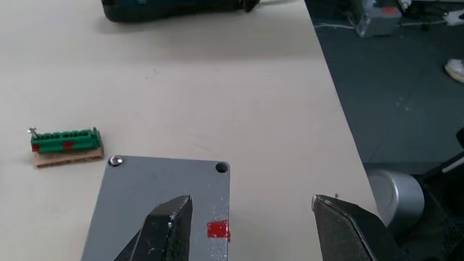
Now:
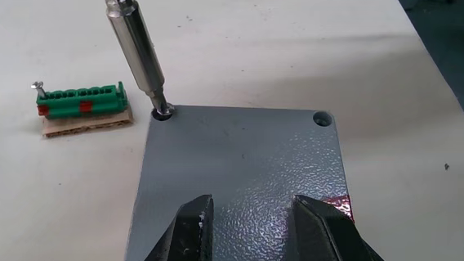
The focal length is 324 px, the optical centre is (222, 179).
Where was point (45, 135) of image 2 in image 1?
[36, 166]
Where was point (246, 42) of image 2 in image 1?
[198, 93]
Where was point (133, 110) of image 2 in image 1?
[104, 147]
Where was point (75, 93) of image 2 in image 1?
[60, 135]
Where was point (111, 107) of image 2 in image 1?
[87, 146]
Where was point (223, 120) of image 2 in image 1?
[153, 167]
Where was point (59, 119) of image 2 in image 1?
[47, 153]
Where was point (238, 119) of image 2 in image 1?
[163, 166]
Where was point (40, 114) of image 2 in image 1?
[33, 150]
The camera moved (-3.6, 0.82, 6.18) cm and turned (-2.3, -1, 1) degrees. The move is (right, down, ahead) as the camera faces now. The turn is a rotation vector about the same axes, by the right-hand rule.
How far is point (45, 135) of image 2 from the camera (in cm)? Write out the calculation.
Same point in image 1: (36, 166)
Lens distortion: small
Without the rotation = (36, 166) rotated by (2.3, 1, -1) degrees = (43, 156)
Disparity in y = 156 - 135 = 21 px
Pixels from centre = 156 - 179 = -23 px
Depth = (focal length · move down - pixels from centre · move ahead) / disparity = (324 · 0.82 - (-23) · 6.18) / 21 = (265.68 - (-142.14)) / 21 = 407.82 / 21 = 19.4 cm
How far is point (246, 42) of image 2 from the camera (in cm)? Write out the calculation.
Same point in image 1: (198, 93)
Lens distortion: small
Without the rotation = (198, 93) rotated by (2.3, 1, -1) degrees = (202, 79)
Disparity in x = 202 - 246 = -44 px
Pixels from centre = 202 - 222 = -20 px
Depth = (focal length · move right - pixels from centre · move ahead) / disparity = (324 · (-3.6) - (-20) · 6.18) / (-44) = (-1166.4 - (-123.6)) / (-44) = -1042.8 / (-44) = 23.7 cm
